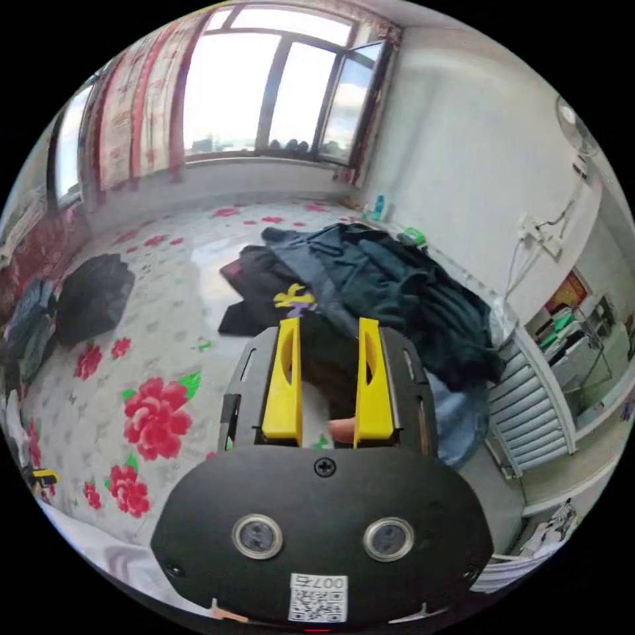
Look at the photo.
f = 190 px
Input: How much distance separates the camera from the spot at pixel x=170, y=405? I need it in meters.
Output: Seen from the camera, the spot at pixel x=170, y=405 lies at a depth of 0.404 m.
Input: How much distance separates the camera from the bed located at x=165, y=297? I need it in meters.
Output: Seen from the camera, the bed located at x=165, y=297 lies at a depth of 0.636 m.
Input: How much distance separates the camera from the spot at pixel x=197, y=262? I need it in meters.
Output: Seen from the camera, the spot at pixel x=197, y=262 lies at a depth of 0.805 m.
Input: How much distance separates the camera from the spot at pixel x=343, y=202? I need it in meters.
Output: Seen from the camera, the spot at pixel x=343, y=202 lies at a depth of 1.829 m.
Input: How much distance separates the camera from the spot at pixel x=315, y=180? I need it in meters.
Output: Seen from the camera, the spot at pixel x=315, y=180 lies at a depth of 1.562 m.
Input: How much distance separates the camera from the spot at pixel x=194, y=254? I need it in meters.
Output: Seen from the camera, the spot at pixel x=194, y=254 lies at a depth of 0.843 m.
